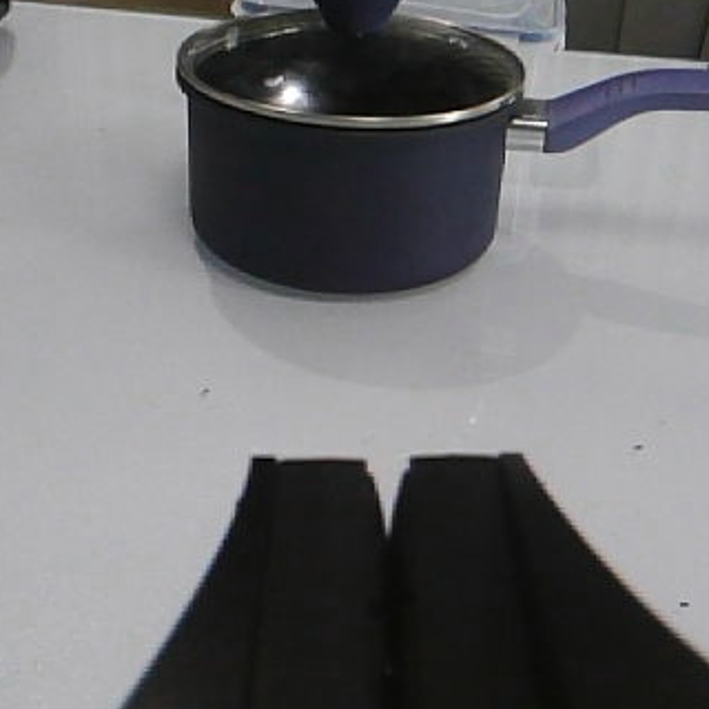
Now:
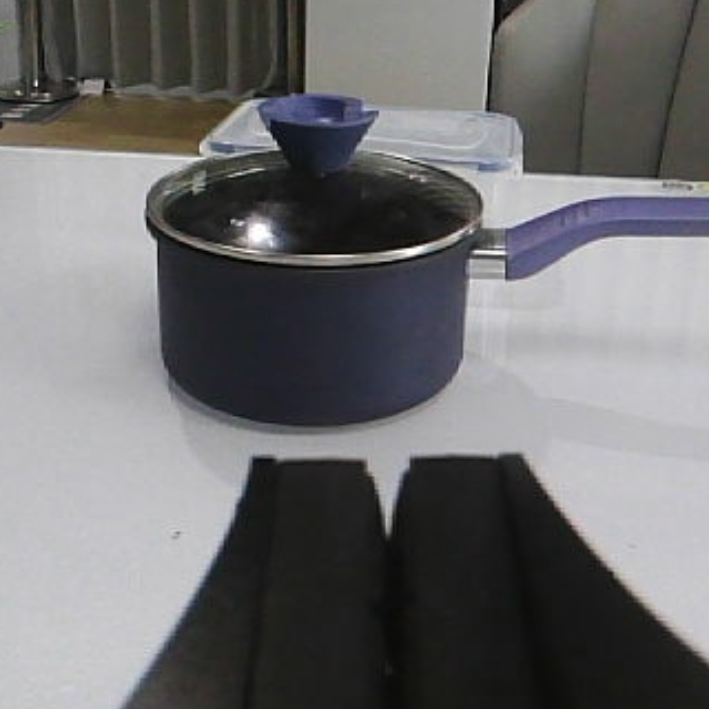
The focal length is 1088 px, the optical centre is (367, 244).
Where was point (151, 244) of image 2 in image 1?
[183, 102]
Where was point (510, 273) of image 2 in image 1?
[549, 146]
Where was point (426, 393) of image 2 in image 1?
[457, 266]
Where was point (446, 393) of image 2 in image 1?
[477, 266]
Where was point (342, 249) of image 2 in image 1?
[378, 111]
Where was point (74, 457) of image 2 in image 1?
[102, 312]
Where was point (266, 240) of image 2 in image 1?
[301, 100]
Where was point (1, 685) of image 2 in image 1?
[30, 526]
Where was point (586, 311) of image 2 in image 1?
[622, 190]
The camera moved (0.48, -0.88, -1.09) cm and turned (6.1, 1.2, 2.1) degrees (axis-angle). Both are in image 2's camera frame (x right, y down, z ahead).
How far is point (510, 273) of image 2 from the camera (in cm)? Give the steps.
Match in image 1: (549, 146)
Lens distortion: small
With the camera's turn undone = (549, 146) rotated by (-6.1, -1.2, -2.1) degrees = (523, 256)
Shift in y = 256 - 273 = -17 px
Pixels from centre = 256 - 244 = 12 px
Depth = (focal length × move down - pixels from centre × move ahead) / shift = (1088 × (-0.88) - 12 × (-1.09)) / (-17) = (-957.44 - (-13.08)) / (-17) = -944.36 / (-17) = 55.6 cm
